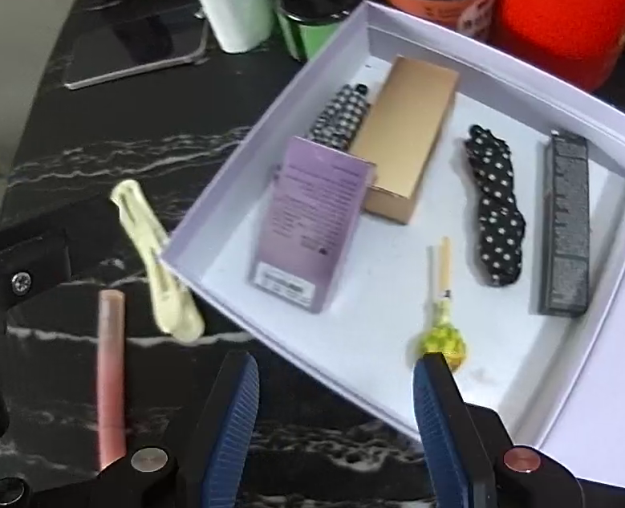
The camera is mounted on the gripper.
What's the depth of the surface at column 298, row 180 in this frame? 274 mm
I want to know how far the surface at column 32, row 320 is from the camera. 330 mm
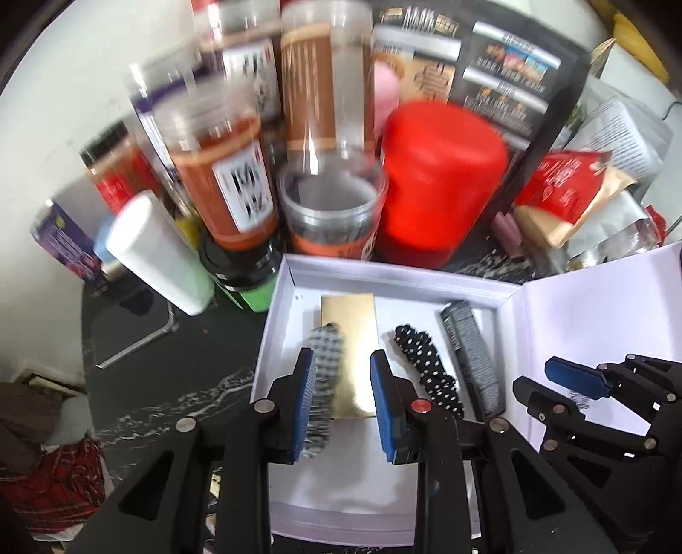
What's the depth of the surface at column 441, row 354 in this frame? 231 mm
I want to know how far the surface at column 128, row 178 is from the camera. 184 mm
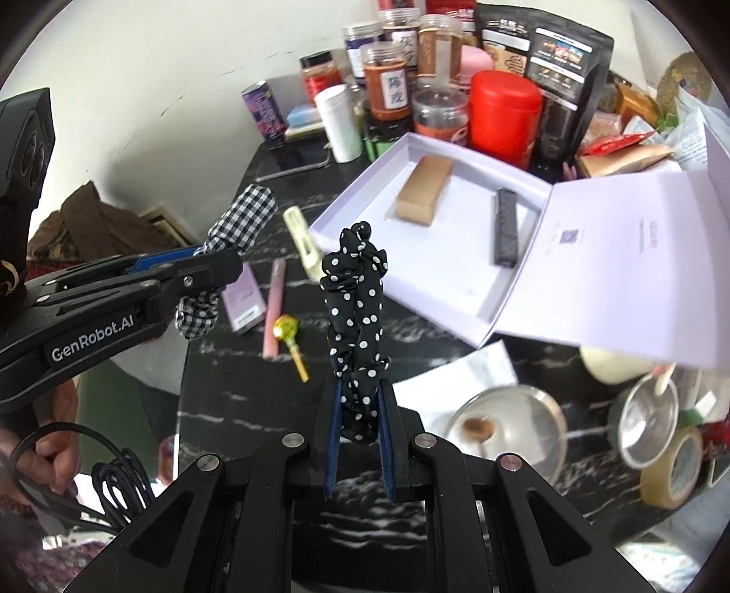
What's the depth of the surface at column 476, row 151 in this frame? 338 mm
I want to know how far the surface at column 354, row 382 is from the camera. 112 mm
